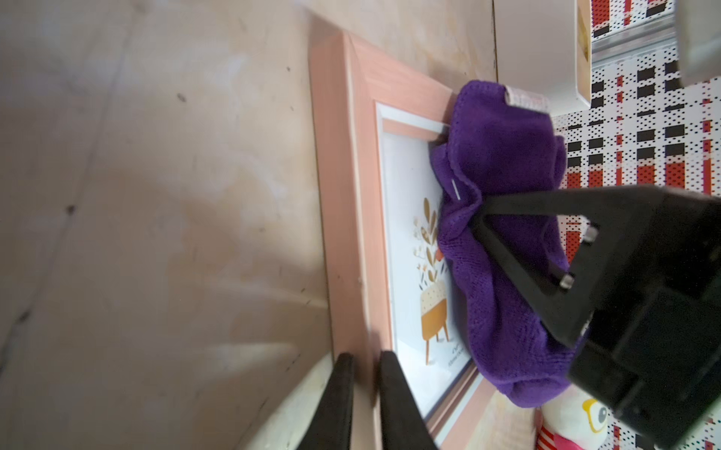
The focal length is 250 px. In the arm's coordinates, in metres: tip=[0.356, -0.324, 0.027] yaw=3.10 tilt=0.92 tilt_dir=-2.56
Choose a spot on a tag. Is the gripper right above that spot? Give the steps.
Tag: pixel (519, 99)
Where the gripper would land: (361, 364)
Error right in the image ≈ 0.093 m
Error up in the image ≈ 0.116 m
Image right, in the arm's axes = (cos(yaw), sin(yaw)) = (cos(3.10), sin(3.10)) = (-0.999, 0.042)
Image up, in the arm's axes = (-sin(yaw), cos(yaw)) = (-0.042, -0.999)
Move = error right × image right + error up × image up = 0.093 × (-0.999, 0.042) + 0.116 × (-0.042, -0.999) = (-0.098, -0.112) m
Goal = tip + move = (0.356, -0.324) + (-0.098, -0.112) = (0.258, -0.436) m
Distance to move = √((-0.098)² + (-0.112)²) = 0.149 m
Lined up (within 0.02 m)? 0.149 ≥ 0.02, so no
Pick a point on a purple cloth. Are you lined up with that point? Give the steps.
Purple cloth: pixel (501, 153)
Where the gripper would land: (361, 364)
Error right in the image ≈ 0.093 m
Error up in the image ≈ 0.089 m
Image right, in the arm's axes = (cos(yaw), sin(yaw)) = (cos(3.10), sin(3.10)) = (-0.999, 0.042)
Image up, in the arm's axes = (-sin(yaw), cos(yaw)) = (-0.042, -0.999)
Move = error right × image right + error up × image up = 0.093 × (-0.999, 0.042) + 0.089 × (-0.042, -0.999) = (-0.097, -0.085) m
Goal = tip + move = (0.356, -0.324) + (-0.097, -0.085) = (0.259, -0.409) m
Distance to move = √((-0.097)² + (-0.085)²) = 0.129 m
Lined up (within 0.02 m)? 0.129 ≥ 0.02, so no
